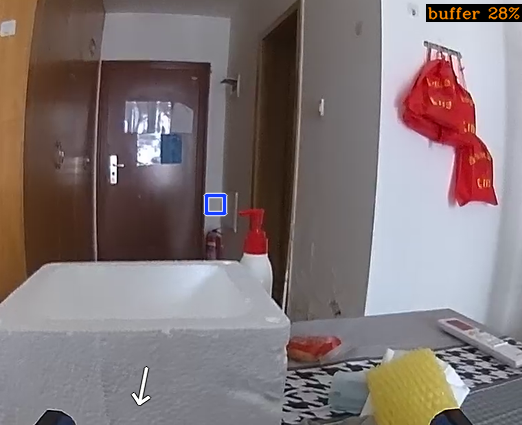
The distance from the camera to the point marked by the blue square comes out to 406 centimetres.
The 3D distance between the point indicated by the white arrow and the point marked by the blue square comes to 387 centimetres.
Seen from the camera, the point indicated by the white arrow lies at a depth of 21 centimetres.
